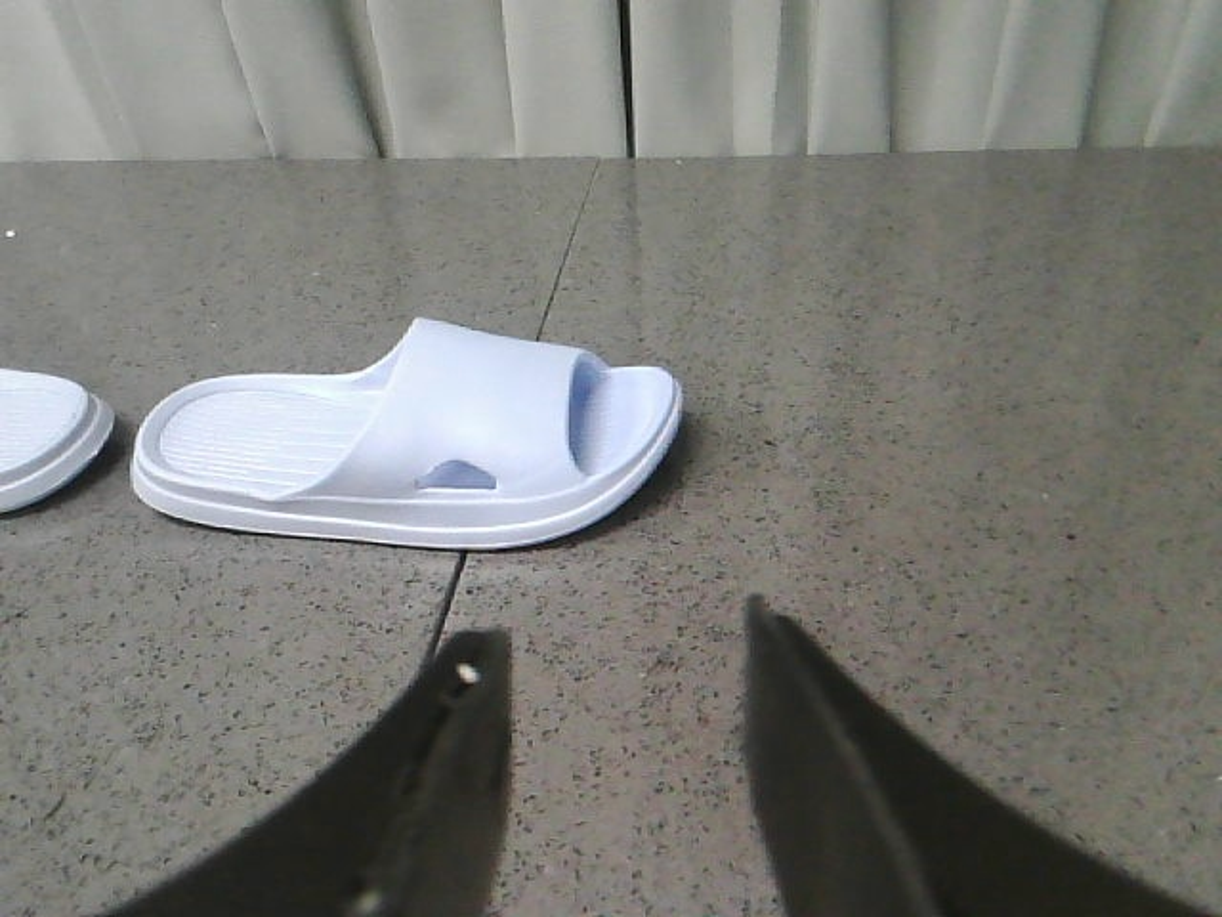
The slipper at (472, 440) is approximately 9.6 cm in width.
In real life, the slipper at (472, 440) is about 22.7 cm long.
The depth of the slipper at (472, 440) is 37.4 cm.
